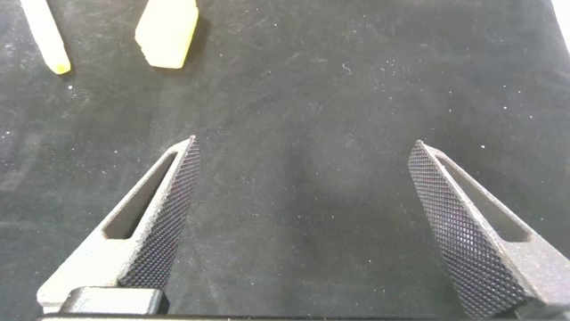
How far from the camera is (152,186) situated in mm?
97

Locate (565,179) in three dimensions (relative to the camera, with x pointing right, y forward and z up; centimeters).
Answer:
(21.2, 21.6, -1.2)

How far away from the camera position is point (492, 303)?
0.076 metres

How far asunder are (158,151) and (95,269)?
0.154 metres

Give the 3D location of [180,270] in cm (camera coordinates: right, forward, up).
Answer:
(-6.6, 18.5, -6.9)

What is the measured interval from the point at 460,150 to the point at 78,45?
1.071 feet

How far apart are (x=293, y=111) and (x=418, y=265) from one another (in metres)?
0.141

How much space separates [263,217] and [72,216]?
129mm

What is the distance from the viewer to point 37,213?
194 mm

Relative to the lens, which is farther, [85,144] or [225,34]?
[225,34]

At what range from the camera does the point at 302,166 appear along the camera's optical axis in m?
0.213

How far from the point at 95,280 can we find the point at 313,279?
0.143 meters

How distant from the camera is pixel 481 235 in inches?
3.18

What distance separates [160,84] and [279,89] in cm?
9.6

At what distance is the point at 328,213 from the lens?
20.1cm

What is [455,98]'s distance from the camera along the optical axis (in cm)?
23.7

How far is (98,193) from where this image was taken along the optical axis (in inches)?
7.91

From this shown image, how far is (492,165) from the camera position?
0.218 metres

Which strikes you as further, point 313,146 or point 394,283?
point 313,146

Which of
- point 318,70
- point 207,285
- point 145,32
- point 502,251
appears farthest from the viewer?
point 318,70

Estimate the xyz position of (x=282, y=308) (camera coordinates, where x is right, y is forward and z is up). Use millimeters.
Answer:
(0, 180, -90)

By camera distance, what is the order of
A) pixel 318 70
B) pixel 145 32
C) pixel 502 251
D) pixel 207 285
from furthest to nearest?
pixel 318 70 → pixel 145 32 → pixel 207 285 → pixel 502 251

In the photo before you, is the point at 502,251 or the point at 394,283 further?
the point at 394,283
